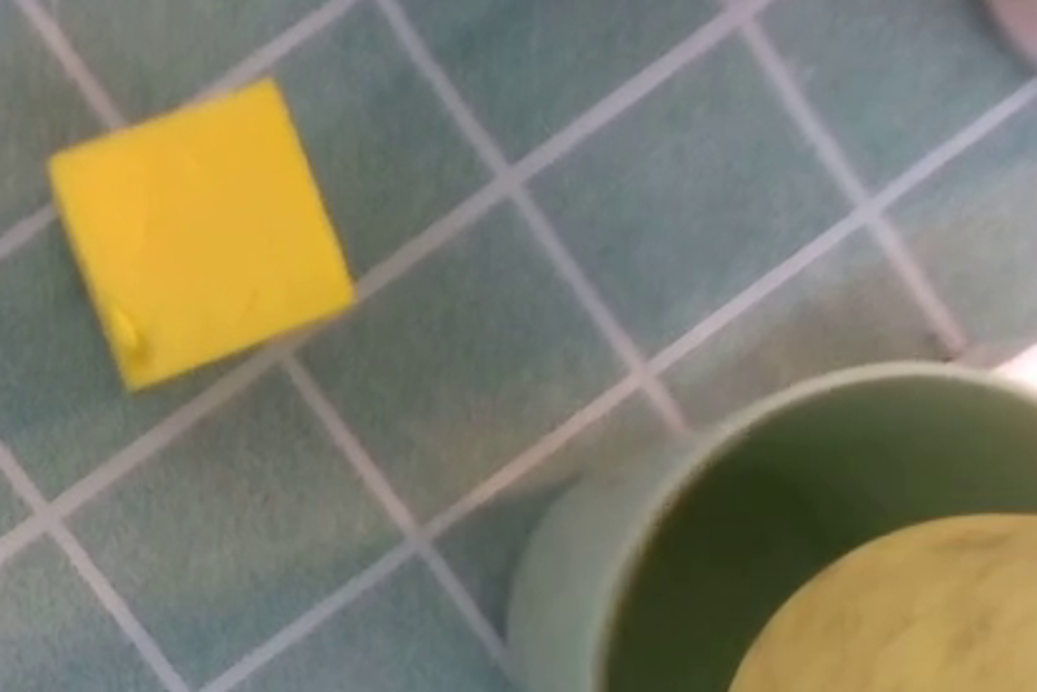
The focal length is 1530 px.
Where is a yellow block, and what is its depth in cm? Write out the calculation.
Pixel: (192, 210)
Endpoints: (84, 276), (317, 188)
Size in pixels = √((317 - 84)² + (276 - 188)²) = 249 px
Real size ≈ 3.6 cm
Depth = focal length × real size / size in pixels = 1530 × 3.6 / 249 = 22.1 cm
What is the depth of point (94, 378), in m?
0.253
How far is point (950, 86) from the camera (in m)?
0.269
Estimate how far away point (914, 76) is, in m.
0.268
